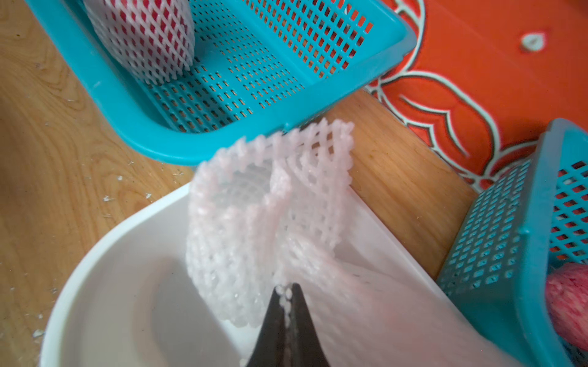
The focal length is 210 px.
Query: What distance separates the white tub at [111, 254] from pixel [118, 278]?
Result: 1.6 cm
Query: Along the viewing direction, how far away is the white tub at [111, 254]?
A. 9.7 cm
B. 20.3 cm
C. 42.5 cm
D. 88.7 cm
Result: A
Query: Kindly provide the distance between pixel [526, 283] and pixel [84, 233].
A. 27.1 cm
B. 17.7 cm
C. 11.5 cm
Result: A
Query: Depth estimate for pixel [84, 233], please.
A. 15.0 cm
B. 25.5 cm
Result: A
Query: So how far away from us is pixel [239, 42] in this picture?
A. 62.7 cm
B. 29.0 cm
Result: B
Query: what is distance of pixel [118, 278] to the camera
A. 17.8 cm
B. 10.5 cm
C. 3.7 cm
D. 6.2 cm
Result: B
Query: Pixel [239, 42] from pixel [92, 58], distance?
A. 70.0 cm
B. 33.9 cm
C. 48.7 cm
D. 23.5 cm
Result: D
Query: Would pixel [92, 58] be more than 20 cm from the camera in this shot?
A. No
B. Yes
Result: A
